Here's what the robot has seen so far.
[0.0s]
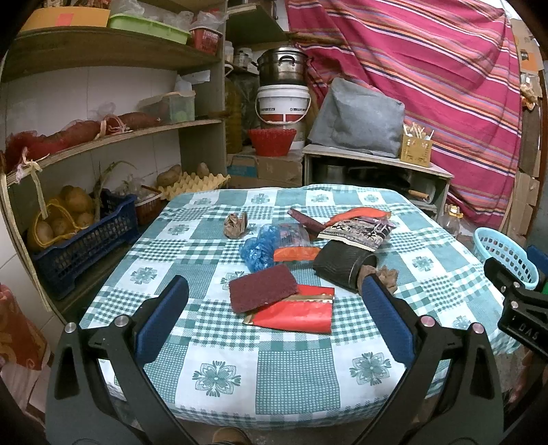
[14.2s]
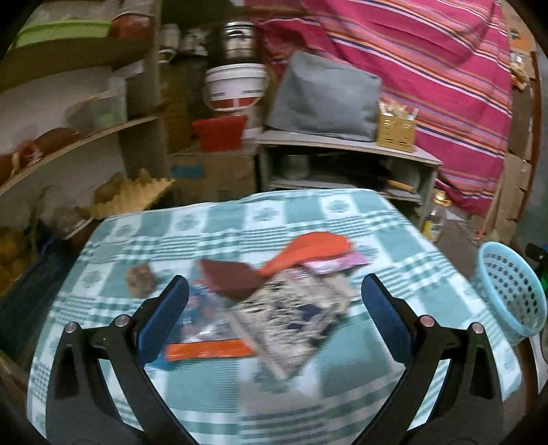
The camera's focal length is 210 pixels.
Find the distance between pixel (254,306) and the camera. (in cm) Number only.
20.5
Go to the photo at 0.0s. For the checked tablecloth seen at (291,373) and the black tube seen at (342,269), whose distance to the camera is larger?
black tube
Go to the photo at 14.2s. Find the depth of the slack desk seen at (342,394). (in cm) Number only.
14.3
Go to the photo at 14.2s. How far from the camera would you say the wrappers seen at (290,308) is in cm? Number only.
20.2
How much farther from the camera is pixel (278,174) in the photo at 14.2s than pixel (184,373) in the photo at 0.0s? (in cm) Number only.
77.5
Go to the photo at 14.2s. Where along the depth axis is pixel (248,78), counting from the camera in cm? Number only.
78.7
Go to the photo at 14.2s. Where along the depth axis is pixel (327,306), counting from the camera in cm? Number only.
20.2
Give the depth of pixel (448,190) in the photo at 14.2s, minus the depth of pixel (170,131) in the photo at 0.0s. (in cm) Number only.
17.7
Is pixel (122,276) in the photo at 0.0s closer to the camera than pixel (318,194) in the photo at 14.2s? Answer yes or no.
Yes.
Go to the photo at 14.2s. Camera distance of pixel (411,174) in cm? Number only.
76.5
